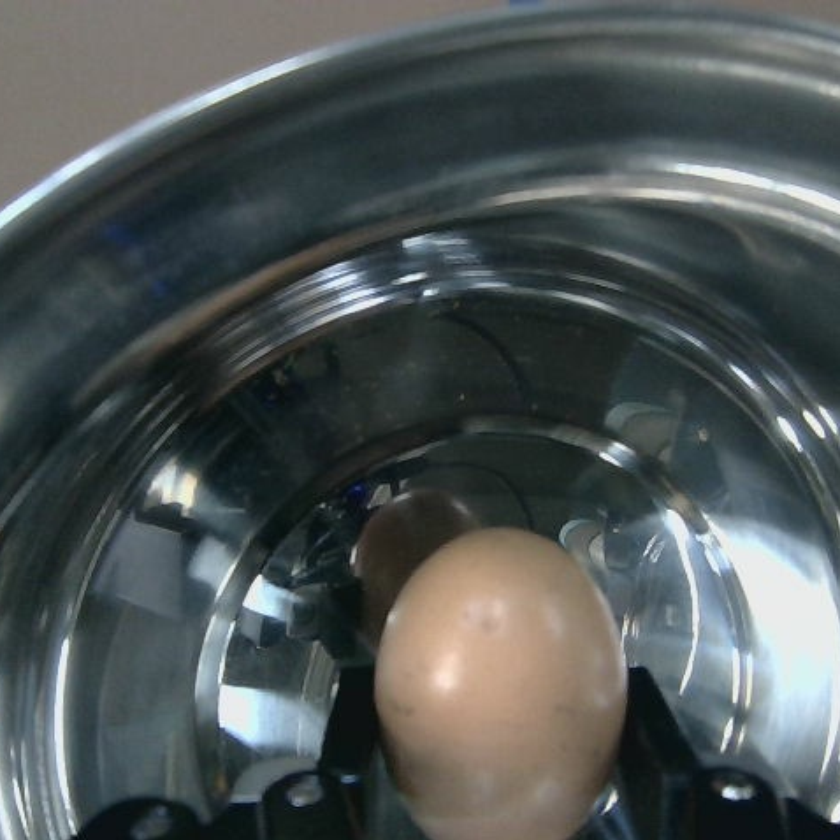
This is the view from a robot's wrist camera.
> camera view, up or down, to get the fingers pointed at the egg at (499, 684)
Up.
